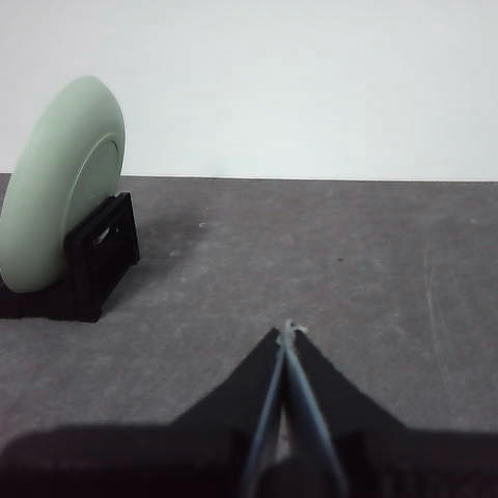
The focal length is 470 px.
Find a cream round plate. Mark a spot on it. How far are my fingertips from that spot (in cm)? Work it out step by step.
Where the fingertips would meet: at (290, 337), depth ≈ 13.4 cm
Cream round plate: at (71, 160), depth ≈ 34.8 cm
Forward = object depth − fingertip depth = 34.8 − 13.4 = 21.4 cm
Right of the fingertips ≈ -16.2 cm
Down from the fingertips ≈ -9.1 cm
Distance = √(forward² + right² + down²) = √(21.4² + (-16.2)² + (-9.1)²) = 28.3 cm
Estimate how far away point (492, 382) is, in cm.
34.5
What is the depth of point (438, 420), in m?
0.31
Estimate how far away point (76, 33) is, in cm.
68.0
